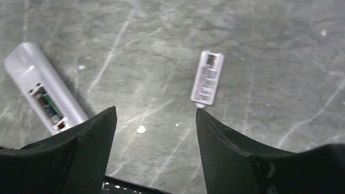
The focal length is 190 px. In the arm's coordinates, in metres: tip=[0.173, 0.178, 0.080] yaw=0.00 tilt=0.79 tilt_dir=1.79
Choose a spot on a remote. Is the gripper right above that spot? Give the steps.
Remote: pixel (45, 89)
Where the gripper would land: (171, 97)
Gap right in the picture ≈ -0.145 m
Gap up in the picture ≈ 0.009 m
Picture right, in the arm's axes = (cos(yaw), sin(yaw)) = (cos(0.00), sin(0.00)) = (1.000, 0.000)
Picture up, in the arm's axes = (-sin(yaw), cos(yaw)) = (0.000, 1.000)
Move = gap right × picture right + gap up × picture up = -0.145 × (1.000, 0.000) + 0.009 × (0.000, 1.000) = (-0.145, 0.009) m
Target = tip + move = (0.173, 0.178) + (-0.145, 0.009) = (0.028, 0.187) m
Distance to move = √((-0.145)² + 0.009²) = 0.145 m
Lined up (within 0.02 m)? 0.145 ≥ 0.02, so no
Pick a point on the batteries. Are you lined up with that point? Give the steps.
Batteries: pixel (48, 106)
Where the gripper would land: (171, 97)
Gap right in the picture ≈ -0.144 m
Gap up in the picture ≈ -0.012 m
Picture right, in the arm's axes = (cos(yaw), sin(yaw)) = (cos(0.00), sin(0.00)) = (1.000, 0.000)
Picture up, in the arm's axes = (-sin(yaw), cos(yaw)) = (0.000, 1.000)
Move = gap right × picture right + gap up × picture up = -0.144 × (1.000, 0.000) + (-0.012) × (0.000, 1.000) = (-0.144, -0.012) m
Target = tip + move = (0.173, 0.178) + (-0.144, -0.012) = (0.029, 0.166) m
Distance to move = √((-0.144)² + (-0.012)²) = 0.144 m
Lined up (within 0.02 m)? 0.144 ≥ 0.02, so no
